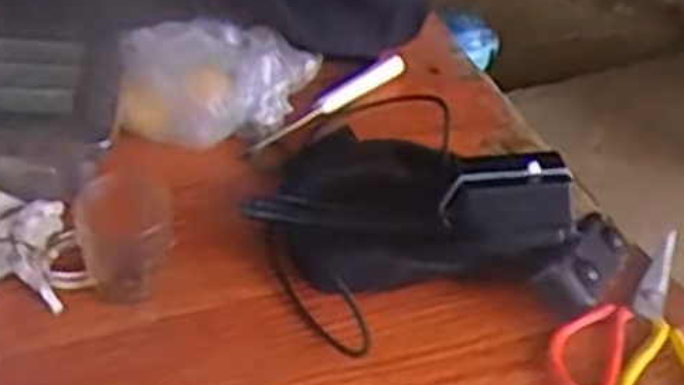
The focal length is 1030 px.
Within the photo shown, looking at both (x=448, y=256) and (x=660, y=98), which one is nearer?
(x=448, y=256)

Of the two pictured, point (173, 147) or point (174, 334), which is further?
point (173, 147)

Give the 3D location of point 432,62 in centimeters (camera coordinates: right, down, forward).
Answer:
(8.7, -12.4, 98.9)

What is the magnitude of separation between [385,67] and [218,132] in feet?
0.63

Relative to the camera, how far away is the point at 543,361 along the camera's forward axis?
725 mm

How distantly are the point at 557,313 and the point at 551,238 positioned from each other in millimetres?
54

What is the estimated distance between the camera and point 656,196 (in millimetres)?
1310

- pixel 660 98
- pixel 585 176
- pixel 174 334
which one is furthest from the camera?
pixel 660 98

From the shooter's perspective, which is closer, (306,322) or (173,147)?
(306,322)

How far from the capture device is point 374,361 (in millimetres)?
712

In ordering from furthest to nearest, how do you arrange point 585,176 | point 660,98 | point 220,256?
point 660,98
point 585,176
point 220,256

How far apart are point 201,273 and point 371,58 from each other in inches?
11.04

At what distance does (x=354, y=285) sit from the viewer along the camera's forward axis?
75.6cm

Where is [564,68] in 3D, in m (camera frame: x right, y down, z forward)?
(0.367, -0.205, 1.716)

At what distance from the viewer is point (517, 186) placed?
734 mm

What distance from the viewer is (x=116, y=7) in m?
0.90

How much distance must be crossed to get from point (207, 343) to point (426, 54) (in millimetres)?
396

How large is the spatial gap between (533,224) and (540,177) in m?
0.03

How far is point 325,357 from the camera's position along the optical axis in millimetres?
715

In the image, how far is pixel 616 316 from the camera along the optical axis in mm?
758

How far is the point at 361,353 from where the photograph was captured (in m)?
0.71

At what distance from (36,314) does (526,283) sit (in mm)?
352

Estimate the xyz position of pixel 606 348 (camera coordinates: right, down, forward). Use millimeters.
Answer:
(188, 111, 737)
